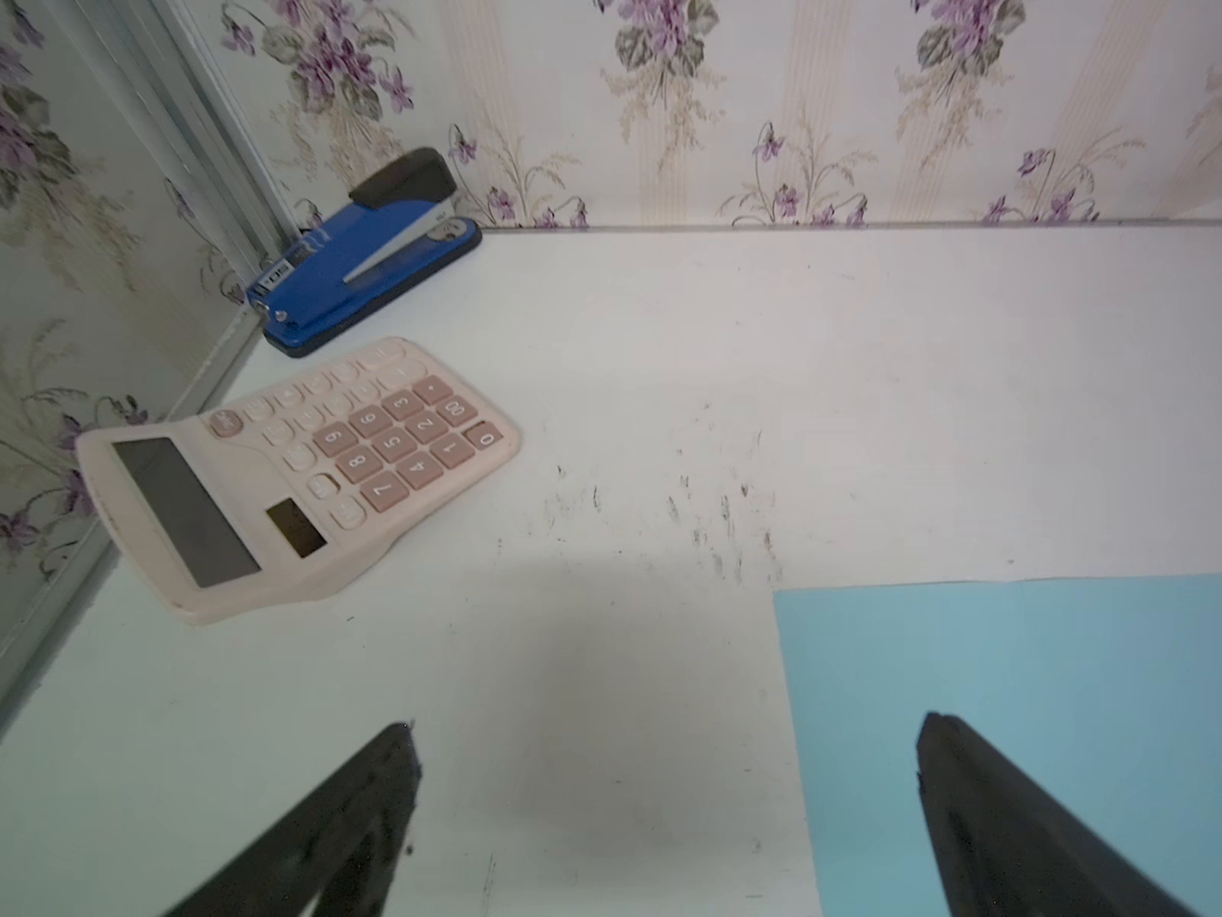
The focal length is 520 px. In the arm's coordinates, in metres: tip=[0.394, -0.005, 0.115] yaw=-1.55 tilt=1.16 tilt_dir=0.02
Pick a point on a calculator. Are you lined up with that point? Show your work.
Calculator: at (253, 501)
Spot straight below the gripper: (675, 818)
Offset right in the picture ≈ -0.184 m
Offset up in the picture ≈ 0.105 m
Picture right, in the arm's axes = (cos(yaw), sin(yaw)) = (cos(-1.55), sin(-1.55)) = (0.021, -1.000)
Picture up, in the arm's axes = (-sin(yaw), cos(yaw)) = (1.000, 0.021)
Move = offset right × picture right + offset up × picture up = -0.184 × (0.021, -1.000) + 0.105 × (1.000, 0.021) = (0.101, 0.186) m
Goal = tip + move = (0.394, -0.005) + (0.101, 0.186) = (0.495, 0.181) m
Length of the move = √(0.101² + 0.186²) = 0.212 m
Lined up (within 0.02 m)? 0.212 ≥ 0.02, so no
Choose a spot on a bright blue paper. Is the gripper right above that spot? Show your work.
Bright blue paper: at (1139, 689)
Spot straight below the gripper: (675, 818)
Offset right in the picture ≈ 0.183 m
Offset up in the picture ≈ 0.040 m
Picture right, in the arm's axes = (cos(yaw), sin(yaw)) = (cos(-1.55), sin(-1.55)) = (0.021, -1.000)
Picture up, in the arm's axes = (-sin(yaw), cos(yaw)) = (1.000, 0.021)
Move = offset right × picture right + offset up × picture up = 0.183 × (0.021, -1.000) + 0.040 × (1.000, 0.021) = (0.044, -0.182) m
Goal = tip + move = (0.394, -0.005) + (0.044, -0.182) = (0.438, -0.187) m
Length of the move = √(0.044² + (-0.182)²) = 0.187 m
Lined up (within 0.02 m)? 0.187 ≥ 0.02, so no
